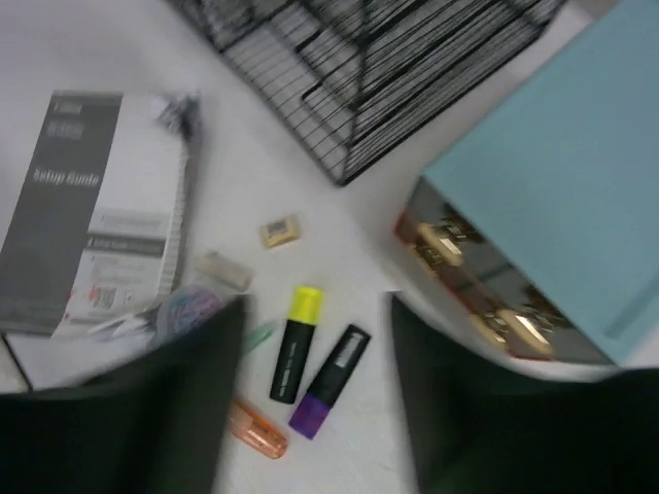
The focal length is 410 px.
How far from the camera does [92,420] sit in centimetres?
7.0

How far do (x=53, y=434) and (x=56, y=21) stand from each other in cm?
57.1

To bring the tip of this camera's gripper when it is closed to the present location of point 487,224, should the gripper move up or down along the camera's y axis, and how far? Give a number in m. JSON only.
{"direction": "up", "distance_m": 0.035}

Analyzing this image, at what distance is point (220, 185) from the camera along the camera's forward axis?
416 mm

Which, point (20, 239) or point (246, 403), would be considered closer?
point (246, 403)

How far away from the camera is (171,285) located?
1.272 feet

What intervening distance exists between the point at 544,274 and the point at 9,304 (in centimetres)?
46.1

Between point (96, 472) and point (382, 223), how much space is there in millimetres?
350

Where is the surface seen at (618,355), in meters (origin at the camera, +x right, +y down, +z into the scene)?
(0.164, 0.060, 0.230)

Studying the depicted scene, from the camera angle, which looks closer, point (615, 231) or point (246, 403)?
point (615, 231)

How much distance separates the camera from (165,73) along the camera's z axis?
17.62 inches

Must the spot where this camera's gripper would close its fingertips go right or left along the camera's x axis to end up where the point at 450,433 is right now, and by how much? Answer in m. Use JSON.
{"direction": "right", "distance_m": 0.033}

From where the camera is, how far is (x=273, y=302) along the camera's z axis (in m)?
0.39

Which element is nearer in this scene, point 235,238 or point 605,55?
point 605,55

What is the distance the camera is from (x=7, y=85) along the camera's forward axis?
1.467ft

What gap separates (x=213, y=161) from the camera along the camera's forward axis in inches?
16.62

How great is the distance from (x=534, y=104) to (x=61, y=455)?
0.979 feet

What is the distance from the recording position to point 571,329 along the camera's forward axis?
0.798 ft

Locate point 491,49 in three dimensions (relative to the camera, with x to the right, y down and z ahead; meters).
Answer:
(0.174, -0.218, 0.439)

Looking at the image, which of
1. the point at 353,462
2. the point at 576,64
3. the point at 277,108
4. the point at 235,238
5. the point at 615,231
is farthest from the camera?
the point at 277,108

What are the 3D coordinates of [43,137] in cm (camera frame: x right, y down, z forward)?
(-30.9, -12.1, 43.2)

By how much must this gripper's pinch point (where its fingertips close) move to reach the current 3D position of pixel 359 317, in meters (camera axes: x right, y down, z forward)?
(0.032, 0.044, 0.234)

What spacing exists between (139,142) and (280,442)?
33.2 cm

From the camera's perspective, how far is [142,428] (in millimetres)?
88

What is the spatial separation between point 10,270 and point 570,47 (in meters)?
0.52

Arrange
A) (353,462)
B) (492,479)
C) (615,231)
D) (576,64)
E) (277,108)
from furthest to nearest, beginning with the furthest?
1. (277,108)
2. (353,462)
3. (576,64)
4. (615,231)
5. (492,479)

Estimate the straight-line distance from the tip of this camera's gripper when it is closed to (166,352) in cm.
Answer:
5.9
